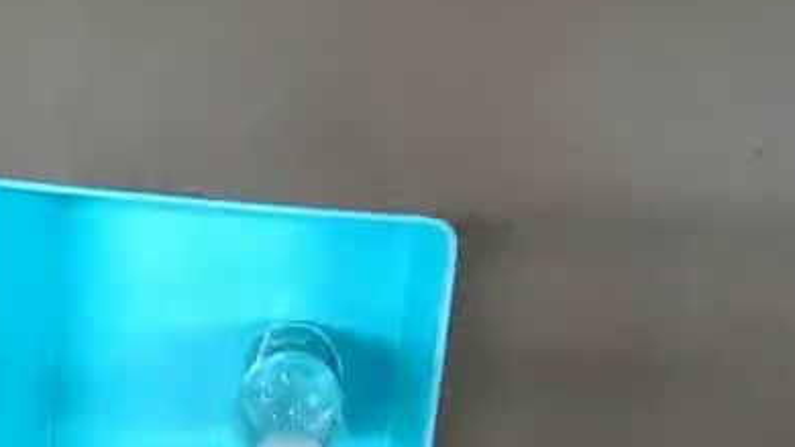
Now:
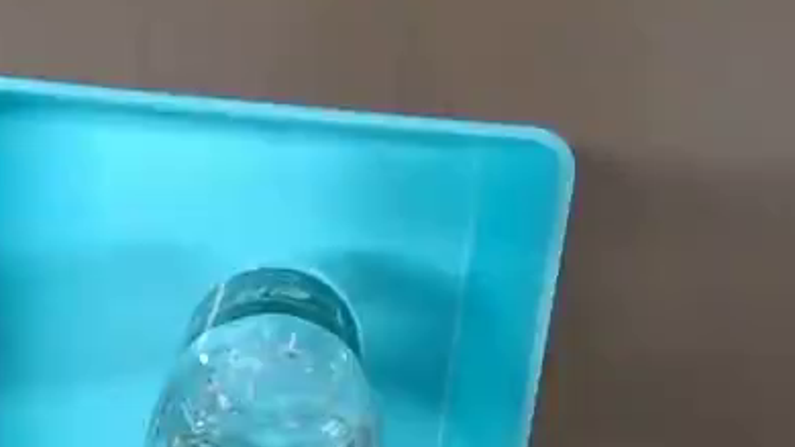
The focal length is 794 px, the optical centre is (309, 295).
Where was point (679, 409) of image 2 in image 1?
[562, 417]
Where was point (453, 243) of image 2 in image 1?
[393, 296]
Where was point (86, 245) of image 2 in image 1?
[128, 297]
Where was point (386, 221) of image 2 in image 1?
[344, 280]
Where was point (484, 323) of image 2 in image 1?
[411, 353]
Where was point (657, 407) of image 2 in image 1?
[545, 416]
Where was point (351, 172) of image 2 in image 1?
[319, 245]
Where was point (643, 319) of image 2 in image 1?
[532, 351]
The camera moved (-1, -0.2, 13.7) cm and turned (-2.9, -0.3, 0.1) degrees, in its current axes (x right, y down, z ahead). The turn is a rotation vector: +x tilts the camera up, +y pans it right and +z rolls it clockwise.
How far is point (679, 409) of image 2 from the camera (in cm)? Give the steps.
In image 1: (562, 417)
Lens distortion: small
Without the rotation = (562, 417) rotated by (2.9, 0.3, -0.1) degrees = (565, 376)
Shift in x = 565 − 679 = -114 px
Pixels from centre = 565 − 309 = 256 px
Depth = (focal length × move right − pixels from centre × move ahead) ÷ shift = (794 × (-1) − 256 × 13.7) ÷ (-114) = (-794 − 3507.2) ÷ (-114) = -4301.2 ÷ (-114) = 37.7 cm
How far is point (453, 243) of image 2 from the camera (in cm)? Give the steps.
In image 1: (393, 296)
Lens distortion: small
Without the rotation = (393, 296) rotated by (2.9, 0.3, -0.1) degrees = (397, 256)
Shift in x = 397 − 453 = -56 px
Pixels from centre = 397 − 309 = 88 px
Depth = (focal length × move right − pixels from centre × move ahead) ÷ shift = (794 × (-1) − 88 × 13.7) ÷ (-56) = (-794 − 1205.6) ÷ (-56) = -1999.6 ÷ (-56) = 35.7 cm
